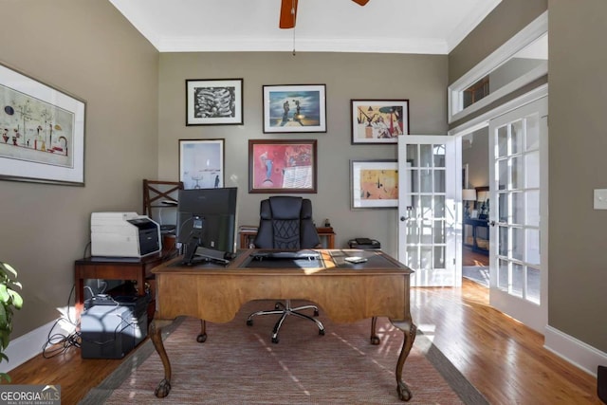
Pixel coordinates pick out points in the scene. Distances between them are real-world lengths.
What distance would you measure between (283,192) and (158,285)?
225 centimetres

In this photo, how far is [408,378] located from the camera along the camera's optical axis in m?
1.71

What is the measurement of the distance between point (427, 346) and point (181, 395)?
177 centimetres

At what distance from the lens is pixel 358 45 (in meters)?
3.62

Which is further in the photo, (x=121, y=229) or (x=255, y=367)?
(x=121, y=229)

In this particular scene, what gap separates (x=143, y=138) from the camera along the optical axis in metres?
3.30

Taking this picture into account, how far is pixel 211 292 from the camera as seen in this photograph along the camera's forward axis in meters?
1.53

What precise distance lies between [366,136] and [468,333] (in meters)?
2.51

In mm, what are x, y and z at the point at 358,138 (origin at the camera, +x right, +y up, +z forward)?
(758, 881, 3658)

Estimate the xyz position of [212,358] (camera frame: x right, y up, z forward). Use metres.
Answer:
(-0.65, -1.12, 1.92)

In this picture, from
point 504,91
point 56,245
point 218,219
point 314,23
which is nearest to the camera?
point 218,219

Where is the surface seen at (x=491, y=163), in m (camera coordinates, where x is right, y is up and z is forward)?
(2.06, 0.43, 2.93)

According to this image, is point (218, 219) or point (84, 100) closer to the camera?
point (218, 219)

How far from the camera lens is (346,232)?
3.67 metres

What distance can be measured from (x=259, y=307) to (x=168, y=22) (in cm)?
353

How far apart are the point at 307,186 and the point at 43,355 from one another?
290cm

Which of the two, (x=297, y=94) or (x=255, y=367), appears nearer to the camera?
(x=255, y=367)

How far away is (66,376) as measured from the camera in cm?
173

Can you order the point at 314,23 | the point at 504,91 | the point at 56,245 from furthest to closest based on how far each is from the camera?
the point at 314,23, the point at 504,91, the point at 56,245

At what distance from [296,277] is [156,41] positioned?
3719 mm

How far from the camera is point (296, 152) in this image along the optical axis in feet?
11.9

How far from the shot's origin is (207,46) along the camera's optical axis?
142 inches

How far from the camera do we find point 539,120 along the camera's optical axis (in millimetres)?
2350
